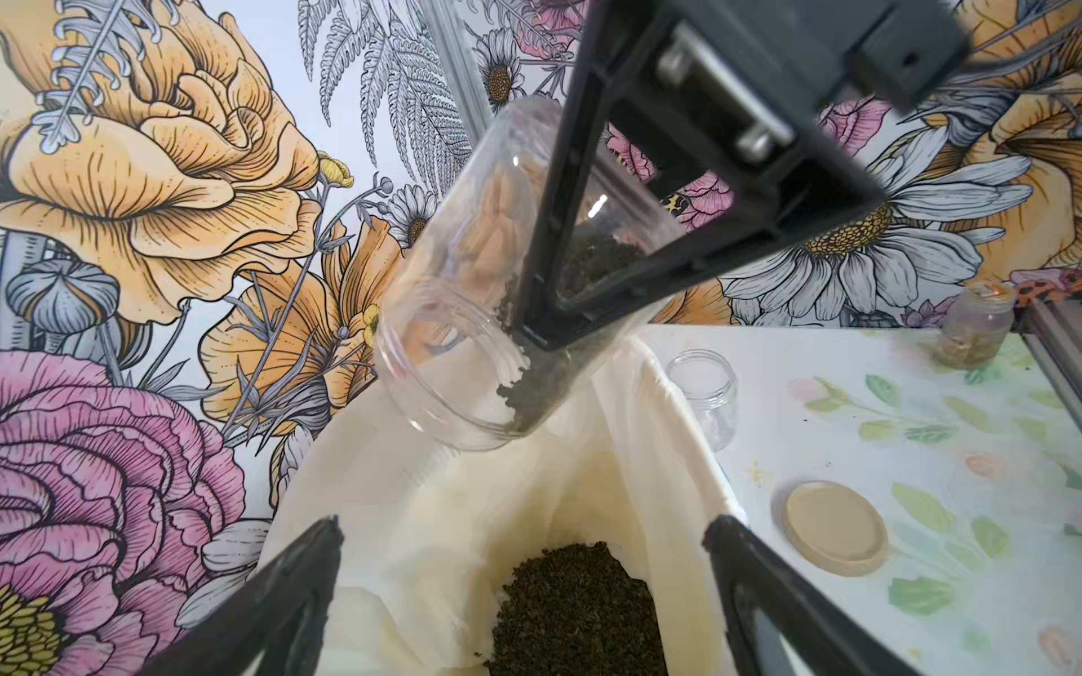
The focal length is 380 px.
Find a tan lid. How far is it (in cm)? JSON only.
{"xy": [836, 529], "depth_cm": 37.5}
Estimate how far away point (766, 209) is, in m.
0.078
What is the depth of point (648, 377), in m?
0.230
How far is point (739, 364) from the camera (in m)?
0.582
